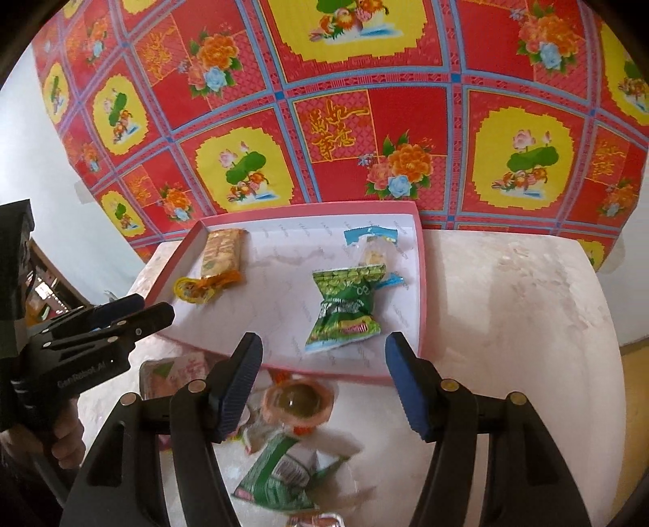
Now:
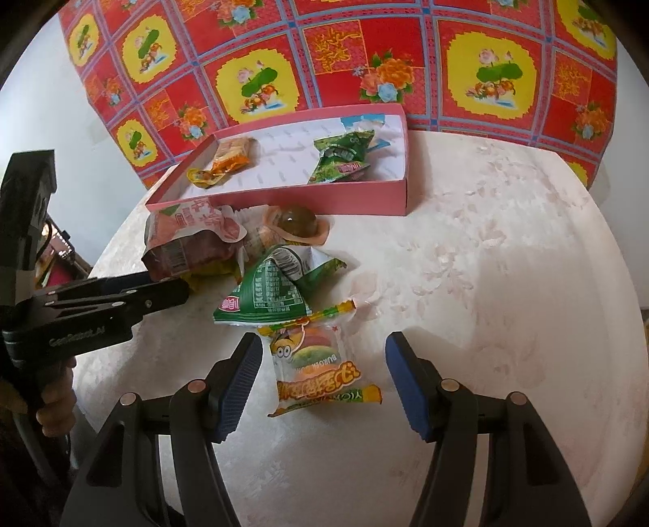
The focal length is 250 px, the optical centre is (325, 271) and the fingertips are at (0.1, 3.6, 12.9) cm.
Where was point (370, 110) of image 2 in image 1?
[379, 210]
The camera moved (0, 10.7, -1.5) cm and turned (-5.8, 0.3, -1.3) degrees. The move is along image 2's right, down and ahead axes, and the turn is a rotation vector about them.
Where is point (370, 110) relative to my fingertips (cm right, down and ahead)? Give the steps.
Same point in image 1: (379, 210)
Lens distortion: too large to triangulate
Estimated depth ≈ 25.4 cm
Right of the camera ≈ 5.6 cm
Down from the camera ≈ -19.5 cm
Offset = (right, down, depth) - fingertips = (5.6, -19.5, 25.4) - (0.1, 3.6, 12.9) = (5.5, -23.1, 12.5) cm
Would closing now pinch that exact spot? no
